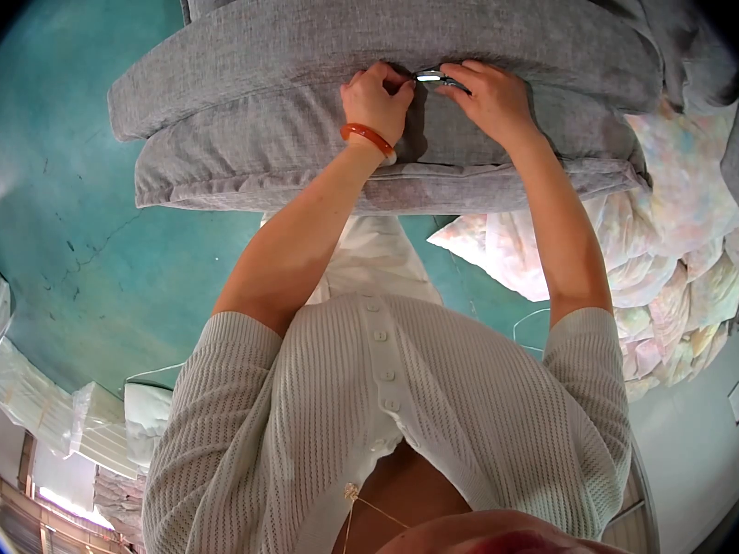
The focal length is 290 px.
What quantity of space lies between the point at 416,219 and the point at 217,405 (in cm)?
117.1

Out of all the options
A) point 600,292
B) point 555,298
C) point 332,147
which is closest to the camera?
point 600,292

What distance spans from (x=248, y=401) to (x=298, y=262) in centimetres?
12.9

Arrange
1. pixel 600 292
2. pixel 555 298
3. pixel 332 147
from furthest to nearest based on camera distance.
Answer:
pixel 332 147 > pixel 555 298 > pixel 600 292

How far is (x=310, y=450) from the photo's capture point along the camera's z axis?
151 millimetres

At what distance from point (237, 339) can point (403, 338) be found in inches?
5.29

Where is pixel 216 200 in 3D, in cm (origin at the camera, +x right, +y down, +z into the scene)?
(-25.0, -12.7, 40.6)

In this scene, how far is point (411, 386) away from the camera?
0.646ft

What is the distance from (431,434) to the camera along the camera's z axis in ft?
0.525

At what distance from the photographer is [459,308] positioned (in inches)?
67.79

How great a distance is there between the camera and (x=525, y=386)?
19.7 cm

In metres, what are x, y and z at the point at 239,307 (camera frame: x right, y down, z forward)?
(-0.113, 0.026, 0.227)

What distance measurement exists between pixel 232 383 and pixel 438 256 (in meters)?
1.320

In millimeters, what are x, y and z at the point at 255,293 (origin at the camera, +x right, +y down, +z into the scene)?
(-100, 14, 234)

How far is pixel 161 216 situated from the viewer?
3.504 feet

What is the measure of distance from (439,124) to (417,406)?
0.977ft

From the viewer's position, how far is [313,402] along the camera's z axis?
0.576ft

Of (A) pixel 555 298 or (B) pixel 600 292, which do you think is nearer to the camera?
(B) pixel 600 292

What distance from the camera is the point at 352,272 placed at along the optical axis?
45.2 cm

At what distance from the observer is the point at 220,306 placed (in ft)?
0.748

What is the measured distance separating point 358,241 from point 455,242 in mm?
870

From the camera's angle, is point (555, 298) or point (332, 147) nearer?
point (555, 298)
